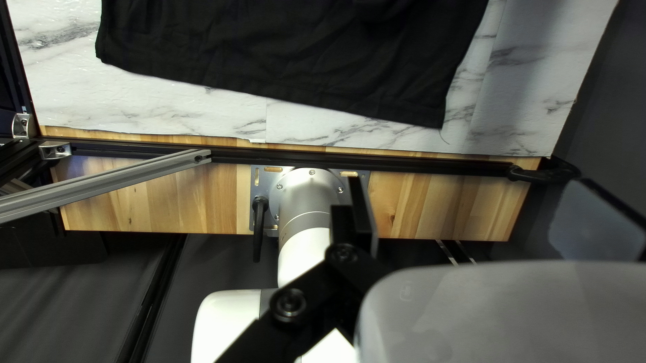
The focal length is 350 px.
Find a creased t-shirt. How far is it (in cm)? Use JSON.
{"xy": [360, 57], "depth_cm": 47.6}
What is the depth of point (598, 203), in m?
0.126
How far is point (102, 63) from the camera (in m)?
0.455
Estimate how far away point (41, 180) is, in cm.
50.4
